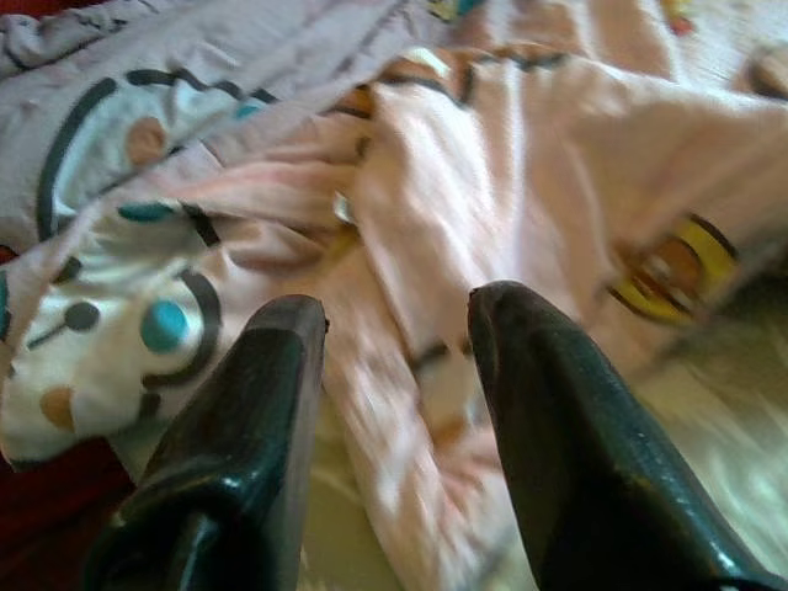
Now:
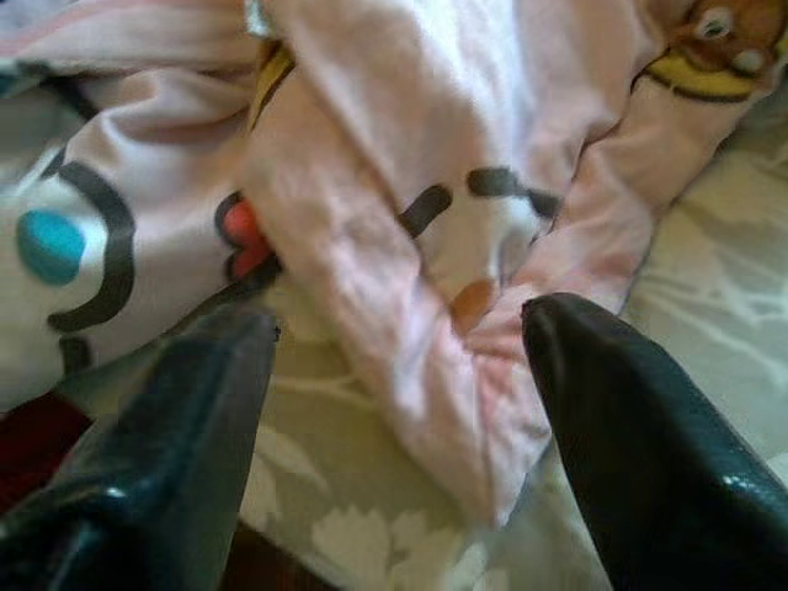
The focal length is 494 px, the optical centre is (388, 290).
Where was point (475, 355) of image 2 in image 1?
[444, 474]
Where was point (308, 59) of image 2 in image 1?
[370, 243]
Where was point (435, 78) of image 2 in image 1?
[449, 271]
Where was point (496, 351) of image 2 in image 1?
[460, 475]
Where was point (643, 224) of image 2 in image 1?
hidden
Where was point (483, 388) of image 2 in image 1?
[444, 501]
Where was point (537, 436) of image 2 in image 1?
[479, 550]
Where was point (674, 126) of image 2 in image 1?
[626, 333]
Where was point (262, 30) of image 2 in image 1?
[345, 216]
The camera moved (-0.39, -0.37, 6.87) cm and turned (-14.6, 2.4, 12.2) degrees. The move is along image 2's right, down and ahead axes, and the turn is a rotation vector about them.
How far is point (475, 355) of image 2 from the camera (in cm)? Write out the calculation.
Same point in image 1: (444, 474)
Lens distortion: small
Corrected for the turn = (444, 474) rotated by (14.6, -2.4, -12.2) degrees = (443, 328)
Parallax in x = 443 - 475 = -32 px
Pixels from centre = 443 - 388 = 55 px
Depth = (focal length × move right - pixels from centre × move ahead) / parallax = (494 × (-0.39) - 55 × 6.87) / (-32) = (-192.66 - 377.85) / (-32) = -570.51 / (-32) = 17.8 cm
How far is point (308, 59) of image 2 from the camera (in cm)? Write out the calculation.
Same point in image 1: (370, 243)
Lens distortion: small
Corrected for the turn = (370, 243) rotated by (14.6, -2.4, -12.2) degrees = (324, 118)
Parallax in y = 118 - 59 = 59 px
Pixels from centre = 118 - 290 = -172 px
Depth = (focal length × move down - pixels from centre × move ahead) / parallax = (494 × (-0.37) - (-172) × 6.87) / 59 = (-182.78 - (-1181.64)) / 59 = 998.86 / 59 = 16.9 cm
